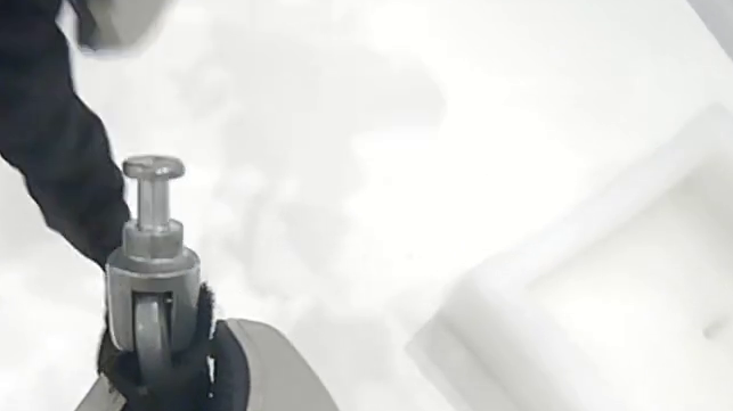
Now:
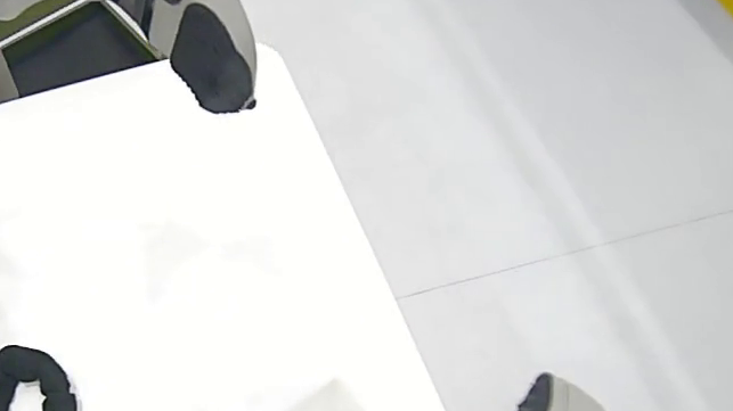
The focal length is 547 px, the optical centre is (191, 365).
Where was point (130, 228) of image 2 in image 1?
out of view
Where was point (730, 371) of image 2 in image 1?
out of view
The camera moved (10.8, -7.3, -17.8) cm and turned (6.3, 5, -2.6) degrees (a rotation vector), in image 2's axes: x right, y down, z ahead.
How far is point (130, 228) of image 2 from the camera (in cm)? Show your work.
Match in image 1: out of view, so can't triangulate
Depth by eye ≈ 57.1 cm
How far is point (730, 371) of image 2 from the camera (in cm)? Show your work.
Match in image 1: out of view, so can't triangulate
Depth by eye ≈ 104.5 cm
